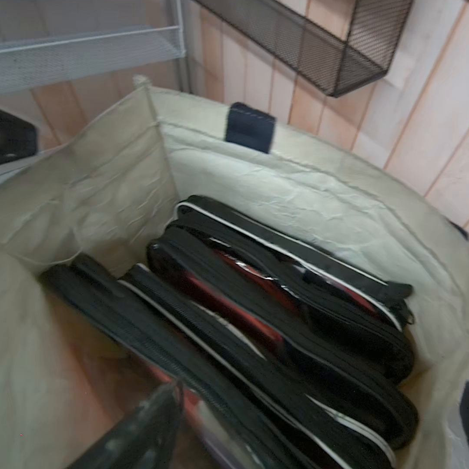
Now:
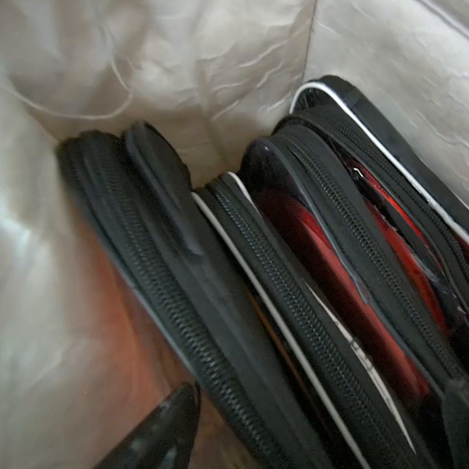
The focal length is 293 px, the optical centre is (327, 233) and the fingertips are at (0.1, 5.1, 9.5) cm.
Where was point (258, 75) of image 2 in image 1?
[150, 209]
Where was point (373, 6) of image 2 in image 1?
[192, 160]
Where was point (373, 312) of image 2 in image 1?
[238, 307]
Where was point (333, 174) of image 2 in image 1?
[193, 246]
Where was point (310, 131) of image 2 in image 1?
[178, 228]
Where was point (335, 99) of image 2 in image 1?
[193, 207]
